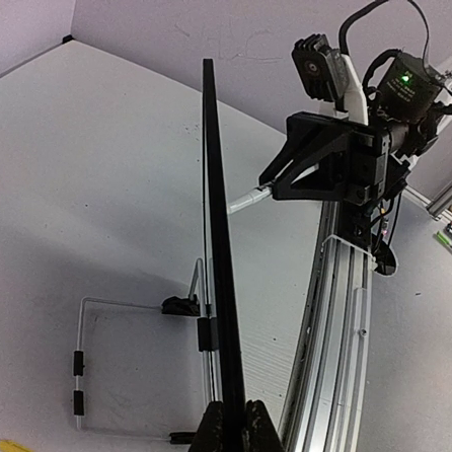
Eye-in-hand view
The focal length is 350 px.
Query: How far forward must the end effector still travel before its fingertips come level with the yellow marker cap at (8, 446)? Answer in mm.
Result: Still 68 mm.
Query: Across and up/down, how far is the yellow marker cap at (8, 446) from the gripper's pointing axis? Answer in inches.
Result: It's 9.0 in left and 8.1 in down.
